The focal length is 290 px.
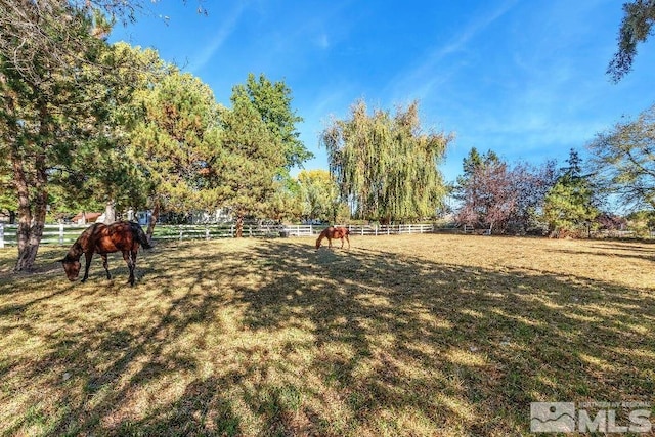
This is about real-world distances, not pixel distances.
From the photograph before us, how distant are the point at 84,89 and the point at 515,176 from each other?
33.6m

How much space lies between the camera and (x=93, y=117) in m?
7.41

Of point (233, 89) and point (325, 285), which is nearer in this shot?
point (325, 285)

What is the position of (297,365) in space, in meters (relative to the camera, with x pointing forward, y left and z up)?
(3.15, 0.33, -1.59)

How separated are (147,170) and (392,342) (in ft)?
50.9

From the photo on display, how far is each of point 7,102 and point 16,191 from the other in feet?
8.90

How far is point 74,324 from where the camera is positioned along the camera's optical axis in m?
4.16

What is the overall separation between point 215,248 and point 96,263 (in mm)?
5226

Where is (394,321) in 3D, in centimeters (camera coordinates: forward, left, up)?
(438, -101, -155)

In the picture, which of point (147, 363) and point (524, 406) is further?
point (147, 363)

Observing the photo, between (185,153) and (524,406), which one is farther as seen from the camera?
(185,153)

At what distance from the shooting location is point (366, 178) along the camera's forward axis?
2462 centimetres

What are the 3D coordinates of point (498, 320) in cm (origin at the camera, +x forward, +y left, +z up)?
(441, -259, -155)

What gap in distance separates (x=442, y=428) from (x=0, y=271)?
1105cm

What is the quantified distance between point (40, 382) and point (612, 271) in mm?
12386

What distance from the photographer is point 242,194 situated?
60.8 feet

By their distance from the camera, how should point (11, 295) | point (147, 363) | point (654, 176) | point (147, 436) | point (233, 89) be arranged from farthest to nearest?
point (233, 89)
point (654, 176)
point (11, 295)
point (147, 363)
point (147, 436)

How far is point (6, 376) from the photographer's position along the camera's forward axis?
2.91m

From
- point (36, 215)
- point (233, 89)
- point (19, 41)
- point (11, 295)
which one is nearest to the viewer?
point (19, 41)

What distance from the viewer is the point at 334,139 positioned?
25.3m

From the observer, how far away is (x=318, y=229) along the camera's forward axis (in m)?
29.3

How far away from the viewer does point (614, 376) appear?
289 centimetres

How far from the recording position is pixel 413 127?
1029 inches
